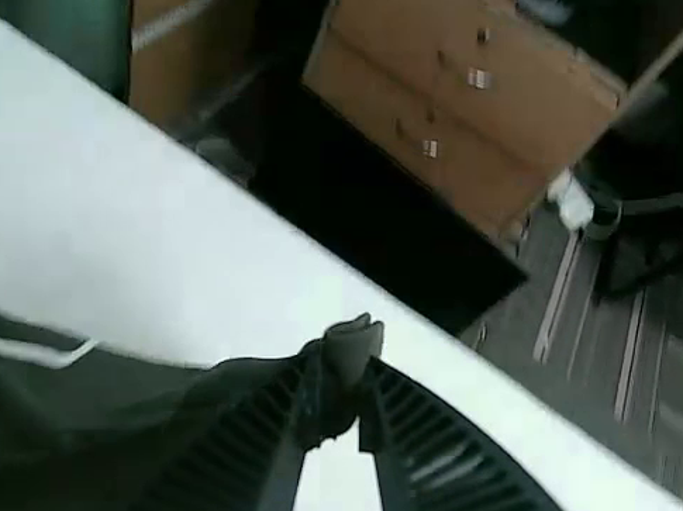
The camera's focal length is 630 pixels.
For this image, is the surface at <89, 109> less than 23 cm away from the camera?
no
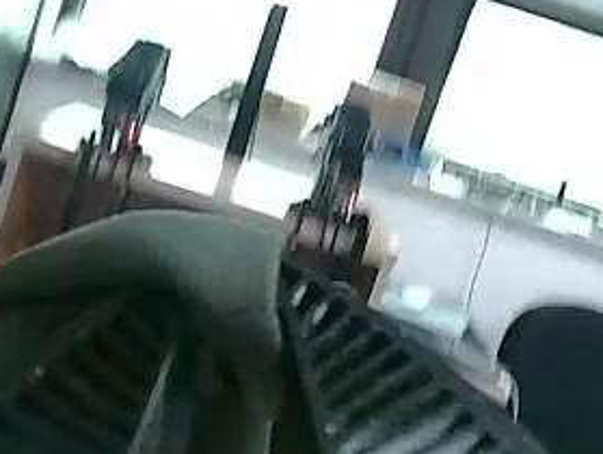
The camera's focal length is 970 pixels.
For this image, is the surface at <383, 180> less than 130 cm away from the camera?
no
